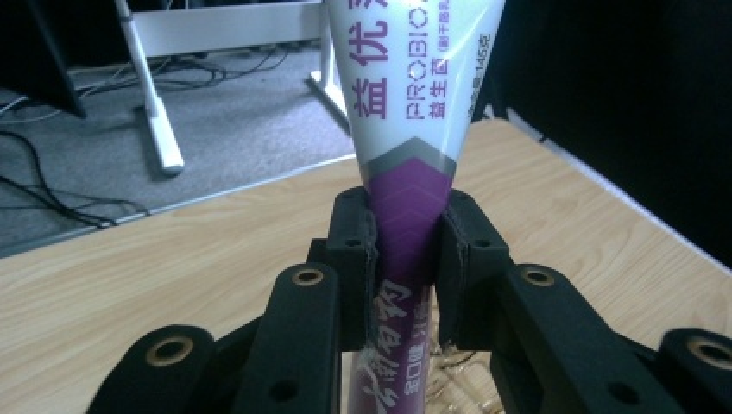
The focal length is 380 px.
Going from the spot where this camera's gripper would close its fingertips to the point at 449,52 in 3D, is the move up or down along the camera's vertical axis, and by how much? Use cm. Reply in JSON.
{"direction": "up", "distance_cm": 3.4}

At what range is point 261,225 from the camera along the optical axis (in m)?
0.378

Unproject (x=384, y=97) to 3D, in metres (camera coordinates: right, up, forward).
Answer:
(0.004, 0.023, 0.080)

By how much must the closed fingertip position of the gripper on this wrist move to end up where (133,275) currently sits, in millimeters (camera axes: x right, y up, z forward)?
(-211, -57, 211)

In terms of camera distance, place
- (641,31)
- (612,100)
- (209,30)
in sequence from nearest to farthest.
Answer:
(641,31) → (612,100) → (209,30)

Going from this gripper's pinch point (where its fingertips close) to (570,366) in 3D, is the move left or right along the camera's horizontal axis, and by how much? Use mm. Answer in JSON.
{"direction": "right", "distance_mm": 19}

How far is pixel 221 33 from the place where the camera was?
1388 millimetres

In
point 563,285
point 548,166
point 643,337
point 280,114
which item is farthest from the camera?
point 280,114

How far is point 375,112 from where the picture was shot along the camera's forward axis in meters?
0.081

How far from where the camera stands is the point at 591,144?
110.1 cm

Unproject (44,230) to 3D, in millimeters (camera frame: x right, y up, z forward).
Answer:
(-926, -66, 1068)

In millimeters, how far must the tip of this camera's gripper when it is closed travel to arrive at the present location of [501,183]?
393

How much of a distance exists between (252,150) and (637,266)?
1270 mm

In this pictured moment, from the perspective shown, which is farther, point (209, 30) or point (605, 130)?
point (209, 30)

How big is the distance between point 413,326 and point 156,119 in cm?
157.8

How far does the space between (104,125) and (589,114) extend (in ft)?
5.539

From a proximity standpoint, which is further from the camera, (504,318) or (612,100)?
(612,100)

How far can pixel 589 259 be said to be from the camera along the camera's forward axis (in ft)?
1.289

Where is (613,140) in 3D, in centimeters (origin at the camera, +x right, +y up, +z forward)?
(70.0, 18.9, 105.3)

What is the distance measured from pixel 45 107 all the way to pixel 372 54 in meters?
1.916

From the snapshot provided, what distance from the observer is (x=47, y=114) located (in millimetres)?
1438

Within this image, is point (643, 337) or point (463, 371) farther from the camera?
point (643, 337)

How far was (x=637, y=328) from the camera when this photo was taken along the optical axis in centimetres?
33.9

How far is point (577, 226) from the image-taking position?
42.8cm

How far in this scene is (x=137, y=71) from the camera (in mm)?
1316

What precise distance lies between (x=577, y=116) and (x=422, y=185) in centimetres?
121.6

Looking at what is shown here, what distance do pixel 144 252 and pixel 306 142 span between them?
1.176 m
